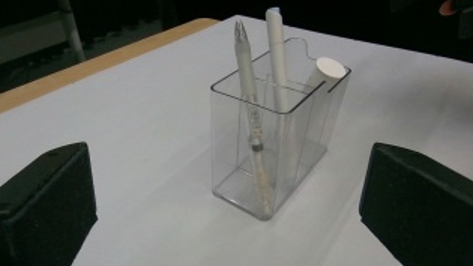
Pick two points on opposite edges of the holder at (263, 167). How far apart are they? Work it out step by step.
Actual size ~ 15.4 cm
Opposite edges: (219, 197), (308, 56)
Apparent size = sqrt((308 - 219)**2 + (197 - 56)**2) = 167 px
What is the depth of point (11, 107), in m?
0.456
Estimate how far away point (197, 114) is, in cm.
39.7
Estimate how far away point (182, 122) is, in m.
0.384
